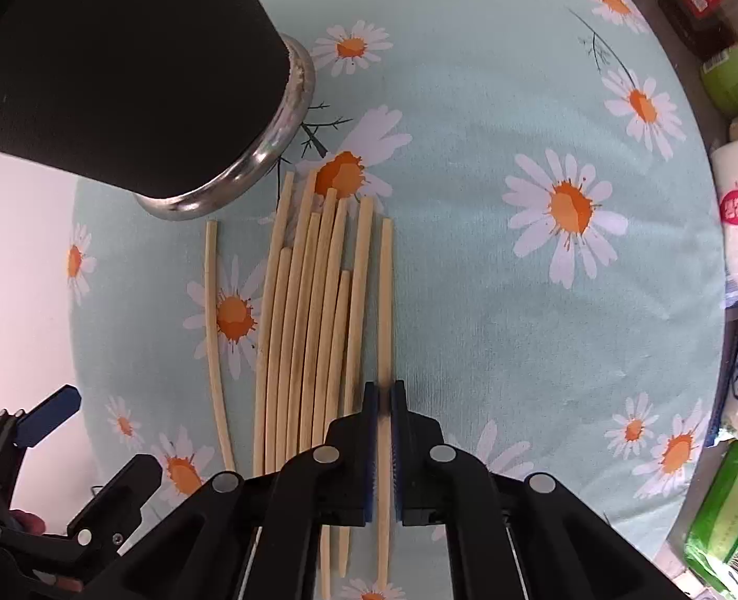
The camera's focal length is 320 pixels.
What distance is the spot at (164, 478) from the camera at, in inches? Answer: Approximately 5.8 in.
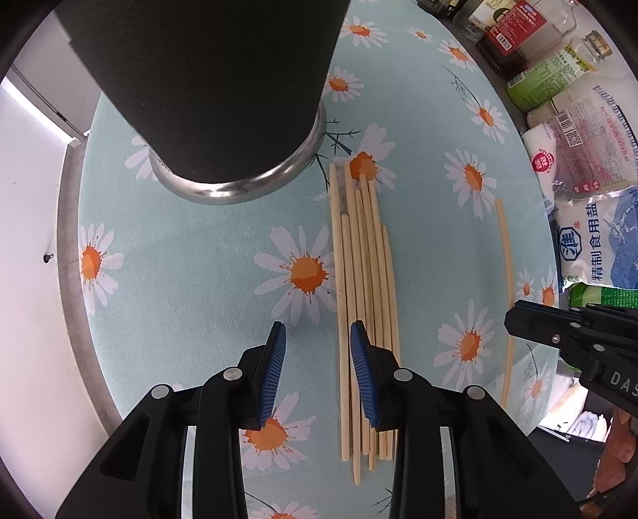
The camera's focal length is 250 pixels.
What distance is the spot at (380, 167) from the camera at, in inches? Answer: Approximately 5.9 in.
